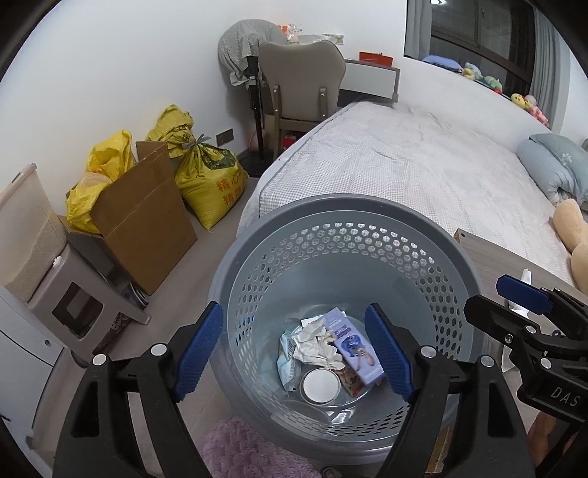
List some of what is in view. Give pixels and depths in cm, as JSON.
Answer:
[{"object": "bin", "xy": [257, 243], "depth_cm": 23.0}]

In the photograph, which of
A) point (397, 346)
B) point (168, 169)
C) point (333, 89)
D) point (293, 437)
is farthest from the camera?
point (333, 89)

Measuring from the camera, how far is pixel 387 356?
82 mm

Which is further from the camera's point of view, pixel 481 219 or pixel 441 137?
pixel 441 137

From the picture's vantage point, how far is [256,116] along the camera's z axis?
49.93 inches

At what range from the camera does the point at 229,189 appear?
114.5 cm

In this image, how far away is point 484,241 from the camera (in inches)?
10.03

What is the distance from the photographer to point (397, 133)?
77.3 centimetres

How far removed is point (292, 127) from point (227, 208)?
0.602m

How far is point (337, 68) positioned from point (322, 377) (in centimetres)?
116.7

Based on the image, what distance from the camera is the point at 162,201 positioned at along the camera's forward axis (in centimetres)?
78.5

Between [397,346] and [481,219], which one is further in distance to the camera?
[481,219]

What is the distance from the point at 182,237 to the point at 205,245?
0.140 m

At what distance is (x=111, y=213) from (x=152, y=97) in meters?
0.654

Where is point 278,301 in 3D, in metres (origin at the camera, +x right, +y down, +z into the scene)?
(-0.022, 0.076, 0.306)

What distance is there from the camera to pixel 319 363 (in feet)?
0.987

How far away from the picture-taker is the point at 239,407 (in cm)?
12.0

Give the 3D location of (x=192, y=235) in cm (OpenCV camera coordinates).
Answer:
(-51.1, -5.7, 104.9)
